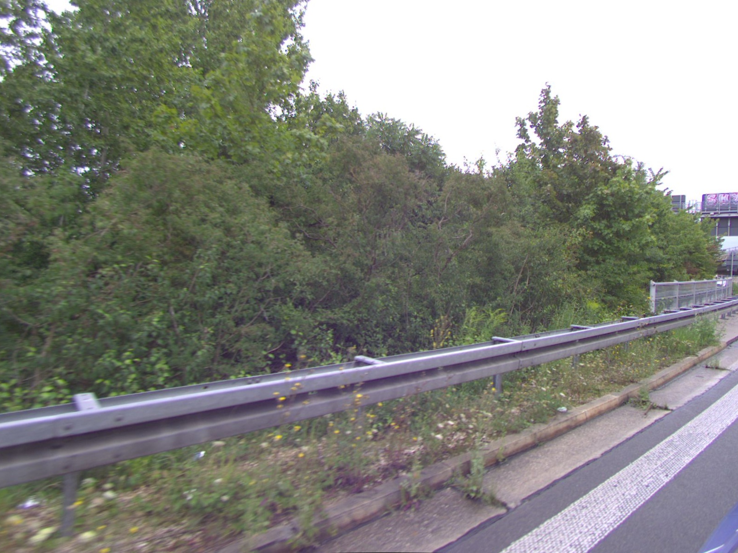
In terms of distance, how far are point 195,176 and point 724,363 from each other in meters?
8.75

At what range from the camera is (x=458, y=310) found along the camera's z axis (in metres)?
8.41

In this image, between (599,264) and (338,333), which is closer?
(338,333)

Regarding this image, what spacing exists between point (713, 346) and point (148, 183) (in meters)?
10.2

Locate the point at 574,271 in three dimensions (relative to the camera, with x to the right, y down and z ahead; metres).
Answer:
(5.49, -0.12, 11.97)

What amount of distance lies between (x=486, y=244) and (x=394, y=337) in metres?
2.81

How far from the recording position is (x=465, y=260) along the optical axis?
9222mm

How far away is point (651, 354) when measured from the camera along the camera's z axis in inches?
296

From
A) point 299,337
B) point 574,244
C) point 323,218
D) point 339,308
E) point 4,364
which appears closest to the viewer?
point 4,364

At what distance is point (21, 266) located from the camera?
4.68 metres

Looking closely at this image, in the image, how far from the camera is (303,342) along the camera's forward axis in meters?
7.31

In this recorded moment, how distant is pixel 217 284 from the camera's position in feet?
19.0

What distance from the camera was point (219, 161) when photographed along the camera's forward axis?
8083 millimetres

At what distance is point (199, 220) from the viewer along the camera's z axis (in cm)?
529

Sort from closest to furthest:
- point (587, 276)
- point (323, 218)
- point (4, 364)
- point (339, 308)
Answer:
point (4, 364) < point (339, 308) < point (323, 218) < point (587, 276)

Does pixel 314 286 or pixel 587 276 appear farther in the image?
pixel 587 276

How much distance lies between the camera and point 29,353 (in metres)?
4.16

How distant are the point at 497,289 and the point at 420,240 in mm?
2026

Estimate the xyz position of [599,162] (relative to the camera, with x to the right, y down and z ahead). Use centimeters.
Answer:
(735, -349, 1426)

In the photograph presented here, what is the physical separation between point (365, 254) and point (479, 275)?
8.10 ft

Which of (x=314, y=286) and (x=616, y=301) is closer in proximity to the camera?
(x=314, y=286)

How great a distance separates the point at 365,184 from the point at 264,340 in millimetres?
2532

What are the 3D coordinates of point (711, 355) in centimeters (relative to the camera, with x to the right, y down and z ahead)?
(608, 135, 789)
